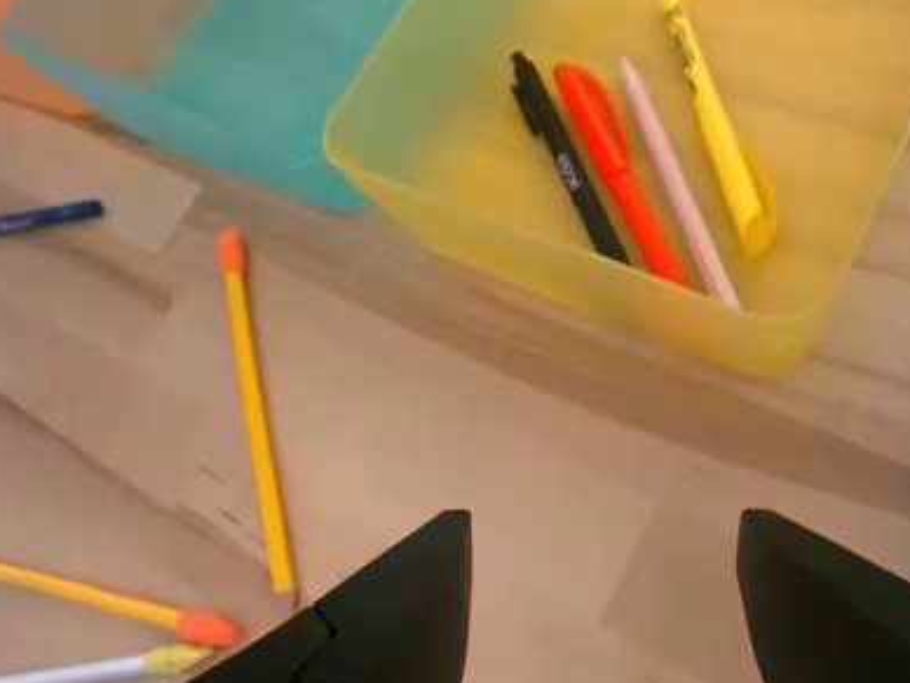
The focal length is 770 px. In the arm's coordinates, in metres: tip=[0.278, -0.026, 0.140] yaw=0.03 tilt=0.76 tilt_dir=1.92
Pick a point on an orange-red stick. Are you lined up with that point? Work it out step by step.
Orange-red stick: pixel (610, 146)
Spot straight below the gripper: (714, 618)
Offset right in the picture ≈ -0.026 m
Offset up in the picture ≈ 0.181 m
Picture right, in the arm's axes = (cos(yaw), sin(yaw)) = (cos(0.03), sin(0.03)) = (1.000, 0.030)
Picture up, in the arm's axes = (-sin(yaw), cos(yaw)) = (-0.030, 1.000)
Move = offset right × picture right + offset up × picture up = -0.026 × (1.000, 0.030) + 0.181 × (-0.030, 1.000) = (-0.031, 0.180) m
New position = tip + move = (0.278, -0.026) + (-0.031, 0.180) = (0.247, 0.154) m
Distance to move = √((-0.031)² + 0.180²) = 0.183 m
Lined up (within 0.02 m)? 0.183 ≥ 0.02, so no
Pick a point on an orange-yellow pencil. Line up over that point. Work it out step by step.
Orange-yellow pencil: pixel (254, 407)
Spot straight below the gripper: (714, 618)
Offset right in the picture ≈ -0.179 m
Offset up in the picture ≈ 0.087 m
Picture right, in the arm's axes = (cos(yaw), sin(yaw)) = (cos(0.03), sin(0.03)) = (1.000, 0.030)
Picture up, in the arm's axes = (-sin(yaw), cos(yaw)) = (-0.030, 1.000)
Move = offset right × picture right + offset up × picture up = -0.179 × (1.000, 0.030) + 0.087 × (-0.030, 1.000) = (-0.182, 0.082) m
New position = tip + move = (0.278, -0.026) + (-0.182, 0.082) = (0.096, 0.056) m
Distance to move = √((-0.182)² + 0.082²) = 0.200 m
Lined up already (within 0.02 m)? 0.200 ≥ 0.02, so no
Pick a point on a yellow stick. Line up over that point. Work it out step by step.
Yellow stick: pixel (718, 130)
Spot straight below the gripper: (714, 618)
Offset right in the picture ≈ 0.016 m
Offset up in the picture ≈ 0.181 m
Picture right, in the arm's axes = (cos(yaw), sin(yaw)) = (cos(0.03), sin(0.03)) = (1.000, 0.030)
Picture up, in the arm's axes = (-sin(yaw), cos(yaw)) = (-0.030, 1.000)
Move = offset right × picture right + offset up × picture up = 0.016 × (1.000, 0.030) + 0.181 × (-0.030, 1.000) = (0.011, 0.181) m
New position = tip + move = (0.278, -0.026) + (0.011, 0.181) = (0.289, 0.155) m
Distance to move = √(0.011² + 0.181²) = 0.181 m
Lined up already (within 0.02 m)? 0.181 ≥ 0.02, so no
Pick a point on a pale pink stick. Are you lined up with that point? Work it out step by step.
Pale pink stick: pixel (676, 177)
Spot straight below the gripper: (714, 618)
Offset right in the picture ≈ -0.001 m
Offset up in the picture ≈ 0.164 m
Picture right, in the arm's axes = (cos(yaw), sin(yaw)) = (cos(0.03), sin(0.03)) = (1.000, 0.030)
Picture up, in the arm's axes = (-sin(yaw), cos(yaw)) = (-0.030, 1.000)
Move = offset right × picture right + offset up × picture up = -0.001 × (1.000, 0.030) + 0.164 × (-0.030, 1.000) = (-0.006, 0.164) m
New position = tip + move = (0.278, -0.026) + (-0.006, 0.164) = (0.272, 0.138) m
Distance to move = √((-0.006)² + 0.164²) = 0.164 m
Lined up (within 0.02 m)? 0.164 ≥ 0.02, so no
